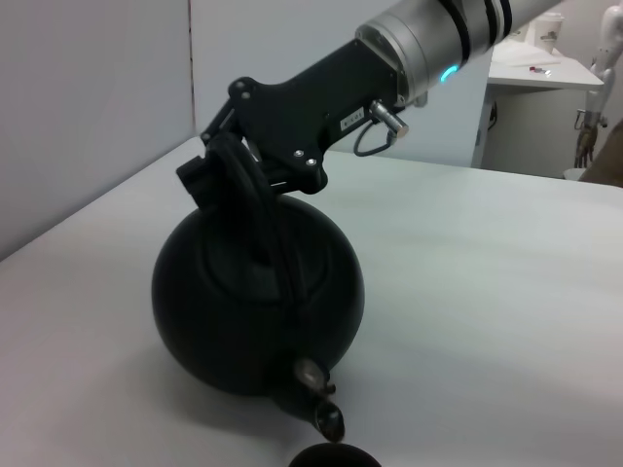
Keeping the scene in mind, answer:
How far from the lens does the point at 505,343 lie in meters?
0.438

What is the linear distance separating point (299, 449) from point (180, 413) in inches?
3.01

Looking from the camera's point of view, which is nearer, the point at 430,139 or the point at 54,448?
the point at 54,448

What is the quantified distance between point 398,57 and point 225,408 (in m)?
0.234

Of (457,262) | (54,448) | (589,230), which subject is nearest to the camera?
(54,448)

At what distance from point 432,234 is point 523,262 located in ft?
0.291

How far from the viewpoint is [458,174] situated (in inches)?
29.64

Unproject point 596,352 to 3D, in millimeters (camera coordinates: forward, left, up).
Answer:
(433, -210, -85)

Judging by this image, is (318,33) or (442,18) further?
(318,33)

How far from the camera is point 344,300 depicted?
34.8 centimetres

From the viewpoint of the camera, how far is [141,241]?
0.555 m

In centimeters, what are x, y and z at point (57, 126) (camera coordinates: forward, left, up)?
(56.5, 23.3, 10.3)

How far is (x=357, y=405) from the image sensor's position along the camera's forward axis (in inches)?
14.69

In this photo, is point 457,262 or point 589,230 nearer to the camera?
point 457,262

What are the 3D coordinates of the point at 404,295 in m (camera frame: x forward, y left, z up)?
(0.490, -0.082, -0.049)

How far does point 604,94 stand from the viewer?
2109 millimetres

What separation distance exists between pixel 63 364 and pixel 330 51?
1.717 feet

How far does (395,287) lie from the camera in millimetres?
501

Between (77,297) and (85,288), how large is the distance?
14 mm

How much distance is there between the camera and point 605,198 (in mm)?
698

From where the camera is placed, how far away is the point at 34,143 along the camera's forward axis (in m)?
0.539

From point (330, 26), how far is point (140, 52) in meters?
0.235

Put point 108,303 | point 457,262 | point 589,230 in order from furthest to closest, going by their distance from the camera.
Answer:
point 589,230, point 457,262, point 108,303
